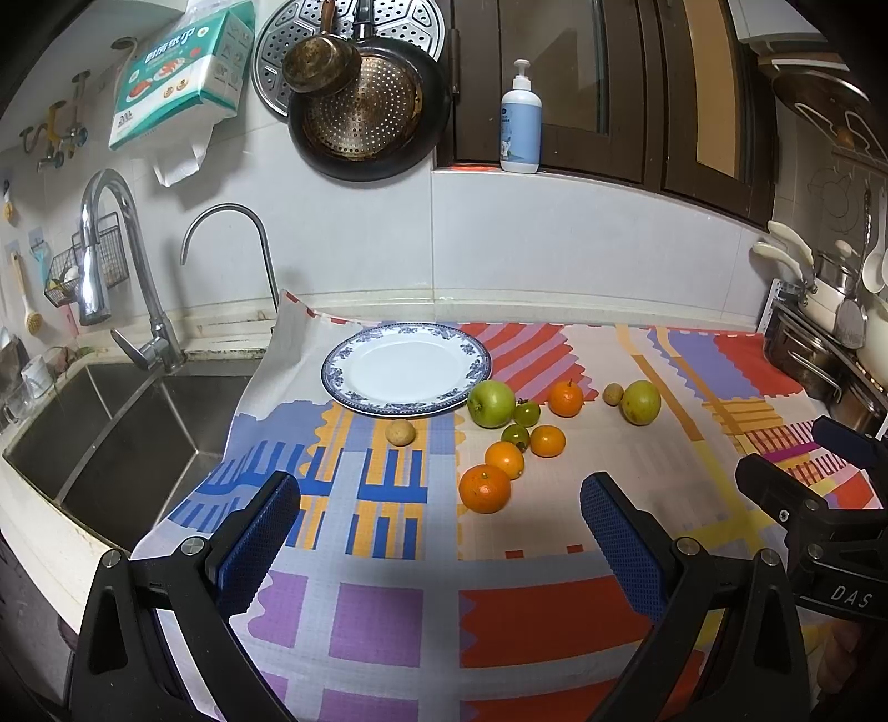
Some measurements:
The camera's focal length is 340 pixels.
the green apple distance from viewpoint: 331 mm
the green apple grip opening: 49 mm
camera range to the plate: 443 mm
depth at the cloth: 199 mm
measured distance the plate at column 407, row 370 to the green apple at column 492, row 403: 150 mm
